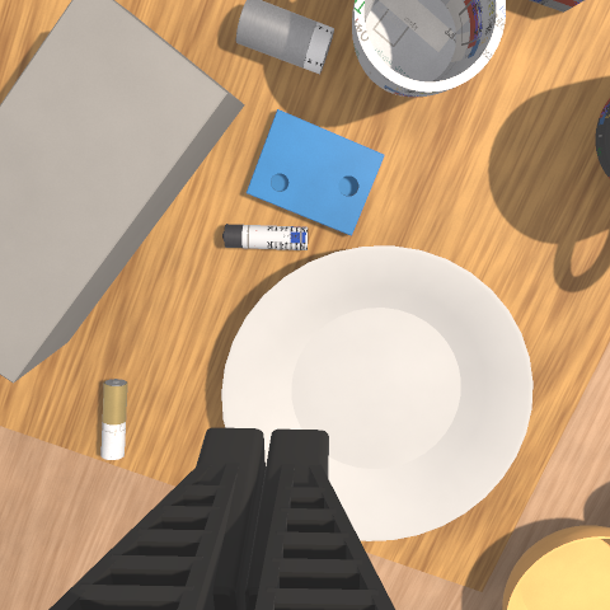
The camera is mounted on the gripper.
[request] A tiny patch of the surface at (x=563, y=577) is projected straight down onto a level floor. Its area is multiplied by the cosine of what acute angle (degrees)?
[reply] 0
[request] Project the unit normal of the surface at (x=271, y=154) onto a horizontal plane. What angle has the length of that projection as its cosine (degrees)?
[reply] 90
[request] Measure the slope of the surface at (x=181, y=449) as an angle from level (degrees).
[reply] 0
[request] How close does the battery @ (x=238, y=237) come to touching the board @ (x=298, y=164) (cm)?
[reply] 0.5
